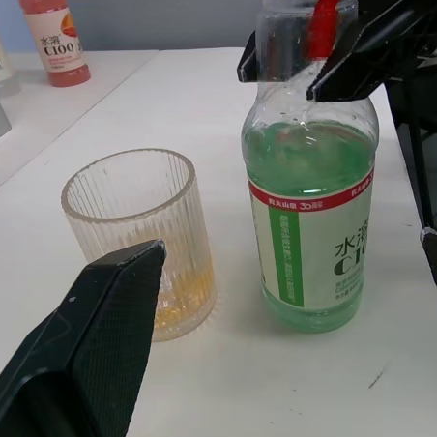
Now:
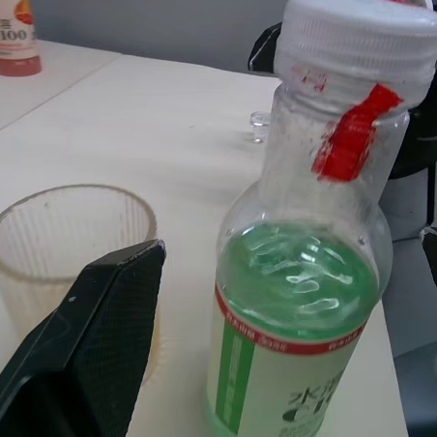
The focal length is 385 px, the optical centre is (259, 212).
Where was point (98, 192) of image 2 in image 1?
[144, 155]
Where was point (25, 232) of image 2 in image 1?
[91, 193]
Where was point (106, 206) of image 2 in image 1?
[153, 166]
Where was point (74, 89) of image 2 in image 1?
[121, 88]
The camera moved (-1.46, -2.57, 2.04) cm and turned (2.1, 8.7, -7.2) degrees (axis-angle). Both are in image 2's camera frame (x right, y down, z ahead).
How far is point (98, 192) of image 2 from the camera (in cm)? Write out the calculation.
Match in image 1: (144, 155)
Lens distortion: small
With the camera's turn undone = (144, 155) rotated by (-2.1, -8.7, 7.2) degrees = (86, 148)
Disparity in y = 148 - 192 = -44 px
Pixels from centre = 148 - 212 = -64 px
Depth = (focal length · move down - pixels from centre · move ahead) / disparity = (385 · (-2.57) - (-64) · 2.04) / (-44) = (-989.45 - (-130.56)) / (-44) = -858.89 / (-44) = 19.5 cm
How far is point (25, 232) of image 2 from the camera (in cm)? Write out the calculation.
Match in image 1: (91, 193)
Lens distortion: small
With the camera's turn undone = (91, 193) rotated by (-2.1, -8.7, 7.2) degrees = (20, 180)
Disparity in y = 180 - 232 = -52 px
Pixels from centre = 180 - 212 = -32 px
Depth = (focal length · move down - pixels from centre · move ahead) / disparity = (385 · (-2.57) - (-32) · 2.04) / (-52) = (-989.45 - (-65.28)) / (-52) = -924.17 / (-52) = 17.8 cm
